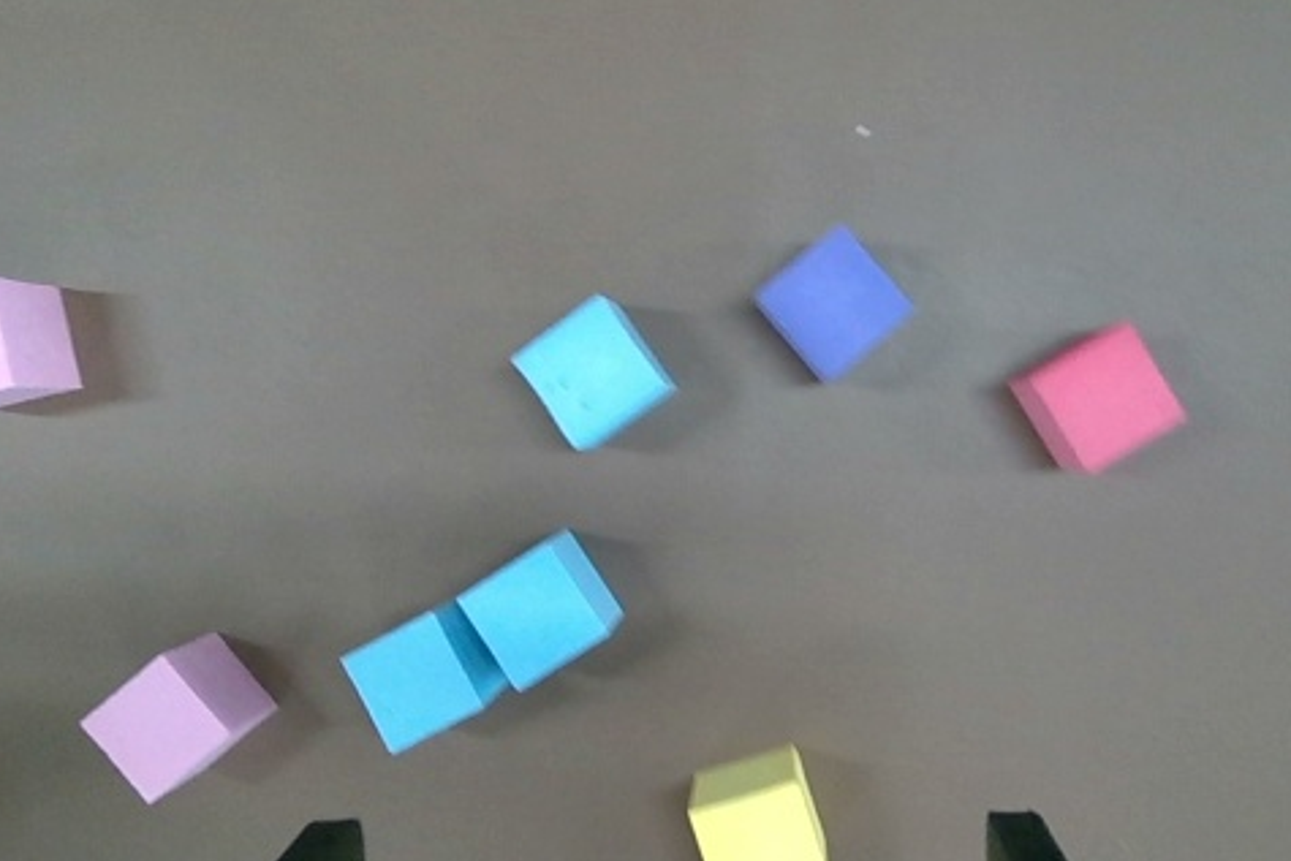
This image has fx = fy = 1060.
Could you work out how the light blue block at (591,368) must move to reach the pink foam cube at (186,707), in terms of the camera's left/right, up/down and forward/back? 8.8 in left, 7.3 in down and 0.4 in forward
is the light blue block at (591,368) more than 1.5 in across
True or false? True
